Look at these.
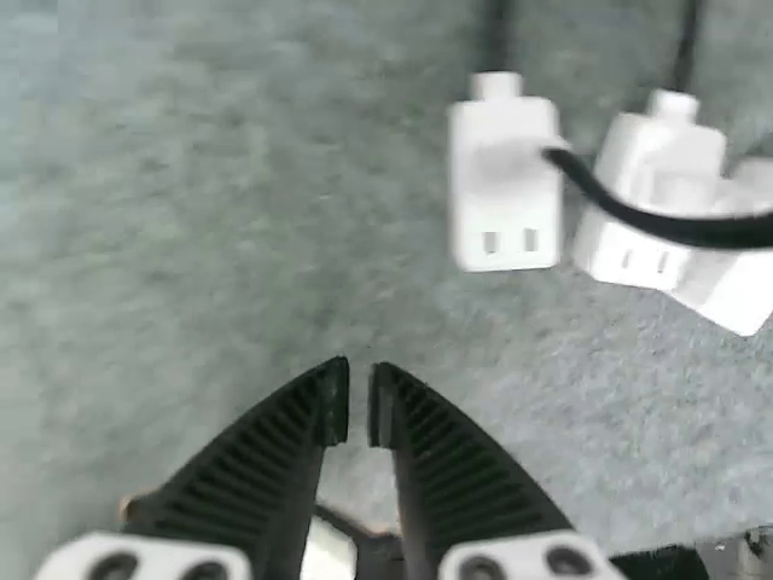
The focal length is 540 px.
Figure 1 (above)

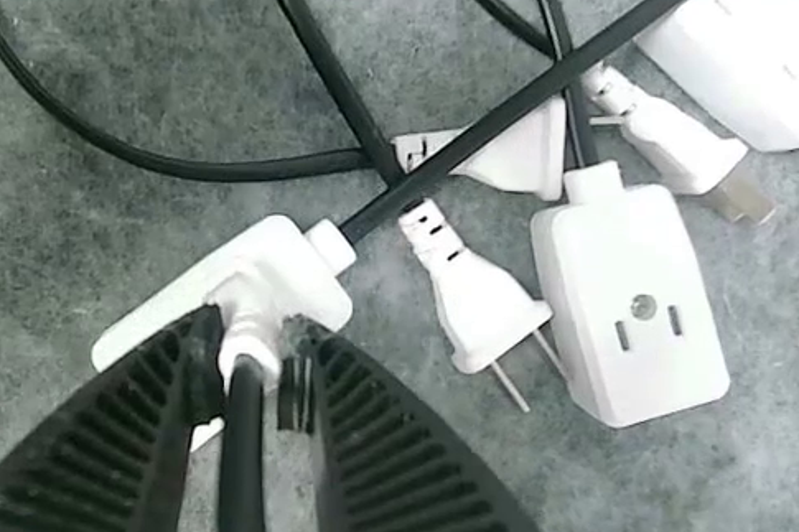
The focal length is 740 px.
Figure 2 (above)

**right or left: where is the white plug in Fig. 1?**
Right.

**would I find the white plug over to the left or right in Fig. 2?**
Left.

